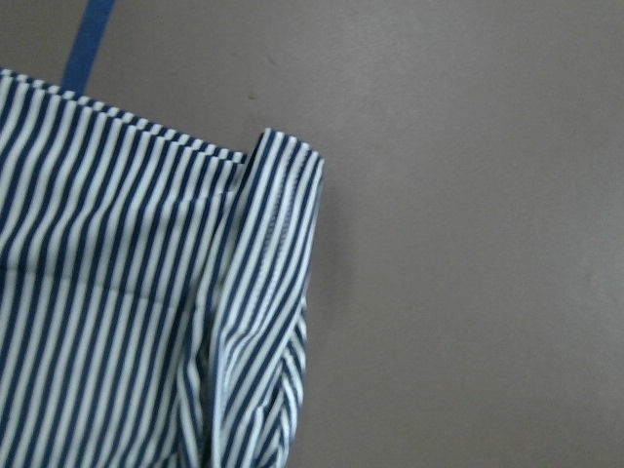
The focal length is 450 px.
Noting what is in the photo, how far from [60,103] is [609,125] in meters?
0.308

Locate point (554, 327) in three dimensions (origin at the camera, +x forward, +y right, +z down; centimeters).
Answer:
(26.1, 14.0, 5.5)

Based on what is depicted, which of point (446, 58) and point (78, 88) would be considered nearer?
point (78, 88)

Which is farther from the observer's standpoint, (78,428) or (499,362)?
(499,362)

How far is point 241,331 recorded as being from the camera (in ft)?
0.638

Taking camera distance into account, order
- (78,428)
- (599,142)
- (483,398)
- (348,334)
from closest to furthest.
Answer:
(78,428)
(348,334)
(483,398)
(599,142)

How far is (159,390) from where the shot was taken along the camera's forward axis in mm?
190

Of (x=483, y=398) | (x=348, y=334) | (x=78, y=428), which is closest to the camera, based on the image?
(x=78, y=428)

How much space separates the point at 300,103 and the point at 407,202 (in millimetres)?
74

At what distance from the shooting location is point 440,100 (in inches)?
9.71

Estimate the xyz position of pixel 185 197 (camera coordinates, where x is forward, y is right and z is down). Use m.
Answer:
(0.198, -0.056, -0.015)

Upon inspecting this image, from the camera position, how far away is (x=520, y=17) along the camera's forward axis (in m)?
0.268

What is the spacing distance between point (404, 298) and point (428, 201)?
0.054m

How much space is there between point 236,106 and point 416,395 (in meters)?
0.169

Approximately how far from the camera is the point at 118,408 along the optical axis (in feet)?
0.609

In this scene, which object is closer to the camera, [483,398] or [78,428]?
[78,428]

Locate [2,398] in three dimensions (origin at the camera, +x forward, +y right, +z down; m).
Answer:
(0.173, -0.120, 0.064)

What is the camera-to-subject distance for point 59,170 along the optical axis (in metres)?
0.183

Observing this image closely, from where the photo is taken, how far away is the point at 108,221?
0.186 metres

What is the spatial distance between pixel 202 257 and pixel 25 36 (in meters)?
0.117

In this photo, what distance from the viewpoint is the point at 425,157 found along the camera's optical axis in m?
0.242

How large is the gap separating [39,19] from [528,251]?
0.881 feet

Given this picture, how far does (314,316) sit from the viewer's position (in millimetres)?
218
